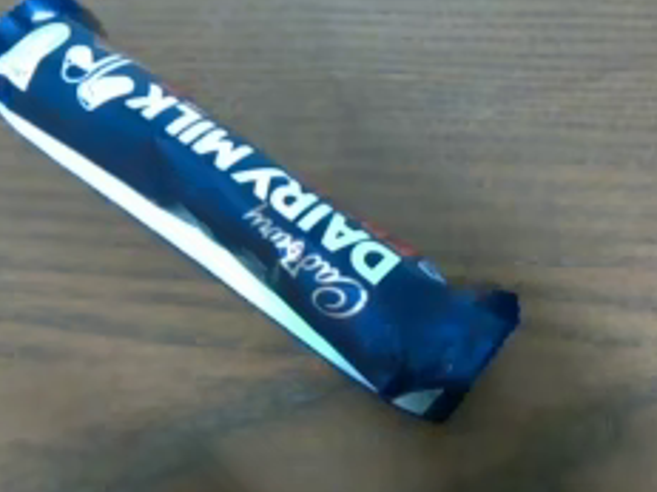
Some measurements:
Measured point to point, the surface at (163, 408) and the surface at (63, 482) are 2.6 cm apart.
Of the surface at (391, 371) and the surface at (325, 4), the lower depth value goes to the surface at (391, 371).
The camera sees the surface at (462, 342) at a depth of 18.9 cm.
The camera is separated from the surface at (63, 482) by 20.0 cm.
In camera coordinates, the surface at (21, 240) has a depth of 22.8 cm.
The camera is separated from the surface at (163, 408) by 20.6 cm.
